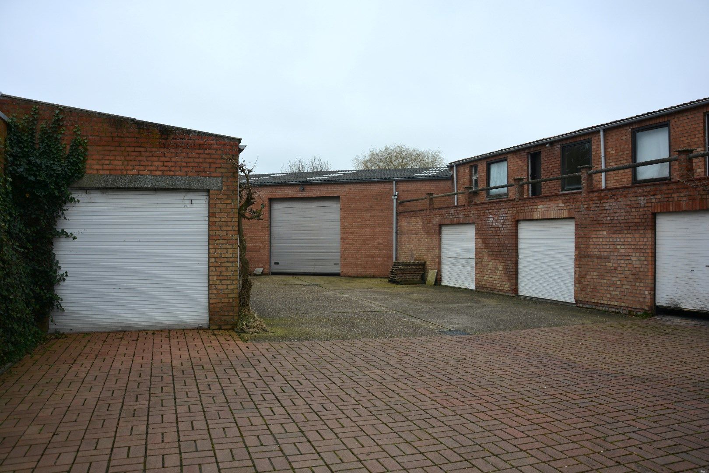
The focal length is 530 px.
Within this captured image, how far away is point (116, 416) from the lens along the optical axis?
196 inches

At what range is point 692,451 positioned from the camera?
4.27m

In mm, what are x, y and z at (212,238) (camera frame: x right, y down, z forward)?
(-2552, 43, 9570)

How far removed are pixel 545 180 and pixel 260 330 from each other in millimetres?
9034

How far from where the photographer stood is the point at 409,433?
4.67m

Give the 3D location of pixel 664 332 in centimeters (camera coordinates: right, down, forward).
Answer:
(562, 173, 966)

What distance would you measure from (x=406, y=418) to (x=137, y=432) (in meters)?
2.40

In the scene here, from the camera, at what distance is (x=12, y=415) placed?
4961 millimetres

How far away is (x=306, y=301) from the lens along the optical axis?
14062 mm

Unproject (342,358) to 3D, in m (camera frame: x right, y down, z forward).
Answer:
(-0.18, 1.73, 7.59)

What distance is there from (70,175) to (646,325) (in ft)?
35.9

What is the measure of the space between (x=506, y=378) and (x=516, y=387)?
0.43m

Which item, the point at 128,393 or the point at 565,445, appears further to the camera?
the point at 128,393

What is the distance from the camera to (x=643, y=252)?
452 inches

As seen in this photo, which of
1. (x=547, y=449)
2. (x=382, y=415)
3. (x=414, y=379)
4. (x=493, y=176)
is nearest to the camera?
(x=547, y=449)

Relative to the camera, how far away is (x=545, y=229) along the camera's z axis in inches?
568

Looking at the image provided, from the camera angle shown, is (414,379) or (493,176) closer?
(414,379)

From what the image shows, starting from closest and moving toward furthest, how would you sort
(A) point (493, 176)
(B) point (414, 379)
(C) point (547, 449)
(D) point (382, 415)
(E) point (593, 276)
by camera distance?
(C) point (547, 449) → (D) point (382, 415) → (B) point (414, 379) → (E) point (593, 276) → (A) point (493, 176)

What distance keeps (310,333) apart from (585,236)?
7.51 meters

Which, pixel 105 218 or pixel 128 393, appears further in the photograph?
pixel 105 218

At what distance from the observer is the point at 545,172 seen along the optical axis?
18.0m

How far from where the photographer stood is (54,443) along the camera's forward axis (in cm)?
432

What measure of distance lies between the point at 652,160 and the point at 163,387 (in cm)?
1070
